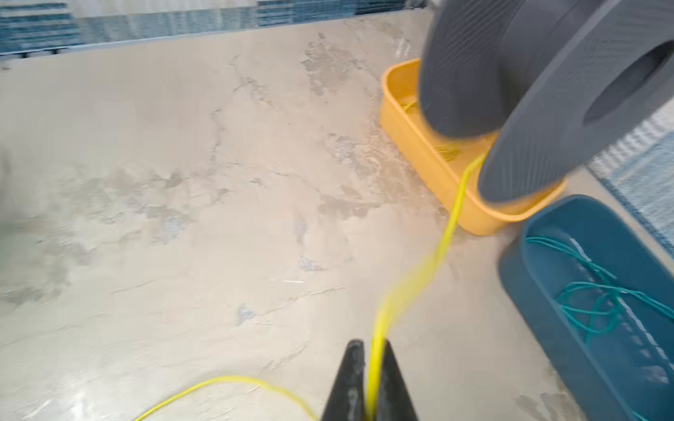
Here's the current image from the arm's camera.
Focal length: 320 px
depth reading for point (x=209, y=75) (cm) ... 43.2
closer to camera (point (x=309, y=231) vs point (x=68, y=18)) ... point (x=309, y=231)
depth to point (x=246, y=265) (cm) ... 32.4
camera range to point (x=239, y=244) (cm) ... 33.2
